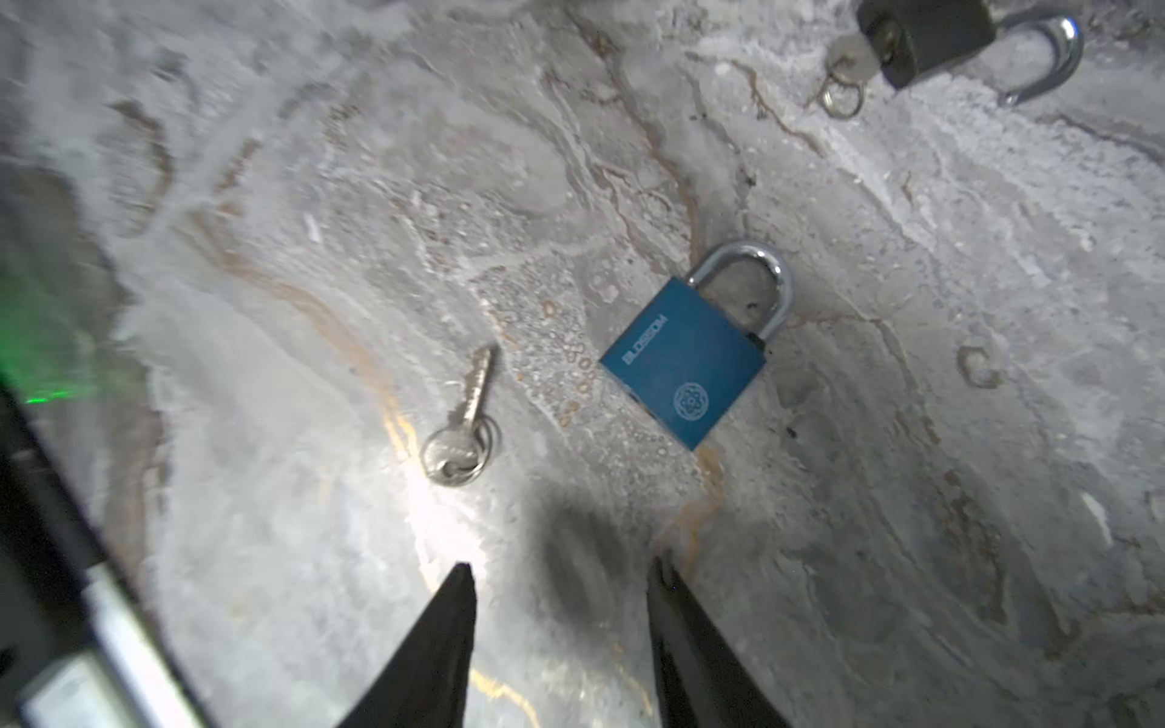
Compared with 6.8 centimetres, is the blue metal padlock at <685, 362> wider? Return JSON.
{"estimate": false}
The spot occupied by the key at <455, 453> is where the blue metal padlock at <685, 362> needs to end up; what move in the camera's left/right, up/down and forward/back directions gets it there? [cm] No need to be exact. Positive means right and down and forward. Return JSON.
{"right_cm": -7, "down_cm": 3, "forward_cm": 1}
